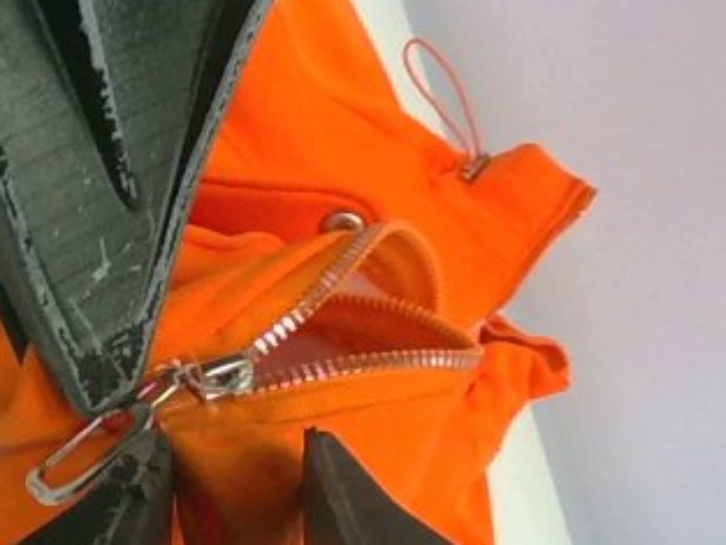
Prompt: For this image, determine the depth of the slider at (209, 379). (in cm)
Response: Roughly 15.9 centimetres from the viewpoint.

Prompt: Answer this for the image: the spot at (534, 316) closer to the camera than the spot at (532, 172)?
Response: nope

Prompt: what depth is the spot at (520, 437) at
(in cm)
Response: Around 69.9 centimetres.

Prompt: Estimate the distance between the camera and the spot at (10, 66). (in cm)
Response: Somewhere near 13.2 centimetres.

Prompt: The slider at (209, 379) from the spot at (659, 191), distance? (in cm)
Response: Straight line: 59.9 centimetres.

Prompt: In this picture, how far from the camera is the spot at (409, 525)? (in cm)
Response: Depth: 10.1 centimetres.

